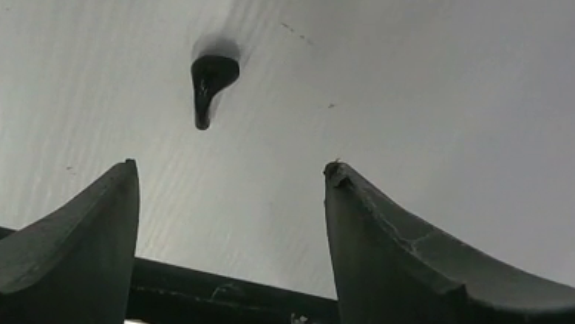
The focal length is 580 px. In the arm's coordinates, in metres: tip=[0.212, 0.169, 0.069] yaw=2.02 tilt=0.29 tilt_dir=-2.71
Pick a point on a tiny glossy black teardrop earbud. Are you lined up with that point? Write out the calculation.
Tiny glossy black teardrop earbud: pixel (215, 73)
Going straight down, the gripper lands at: (232, 67)
Error right in the image ≈ -0.006 m
Error up in the image ≈ -0.001 m
Image right, in the arm's axes = (cos(yaw), sin(yaw)) = (cos(2.02), sin(2.02)) = (-0.434, 0.901)
Image up, in the arm's axes = (-sin(yaw), cos(yaw)) = (-0.901, -0.434)
Move = error right × image right + error up × image up = -0.006 × (-0.434, 0.901) + (-0.001) × (-0.901, -0.434) = (0.004, -0.005) m
New position = tip + move = (0.212, 0.169) + (0.004, -0.005) = (0.216, 0.164) m
Distance to move = √(0.004² + (-0.005)²) = 0.006 m
Lined up (within 0.02 m)? 0.006 < 0.02, so yes
